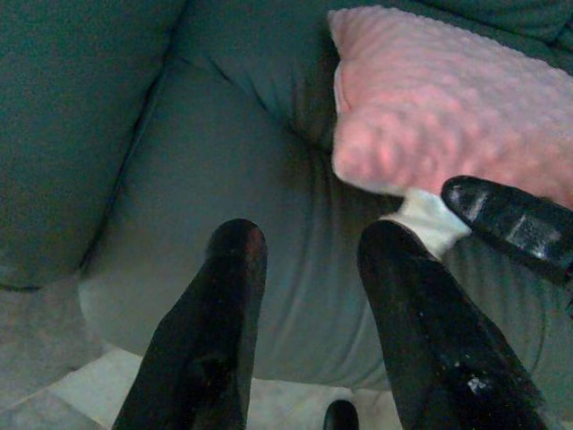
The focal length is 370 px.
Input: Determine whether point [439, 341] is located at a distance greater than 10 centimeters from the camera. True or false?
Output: False.
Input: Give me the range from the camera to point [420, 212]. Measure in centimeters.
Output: Roughly 24.2 centimeters.
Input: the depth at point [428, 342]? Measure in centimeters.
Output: Roughly 6.1 centimeters.
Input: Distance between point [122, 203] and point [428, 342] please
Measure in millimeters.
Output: Roughly 237 millimeters.
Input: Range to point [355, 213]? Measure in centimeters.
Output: Roughly 30.7 centimeters.
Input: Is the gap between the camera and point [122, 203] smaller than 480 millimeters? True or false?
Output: True.
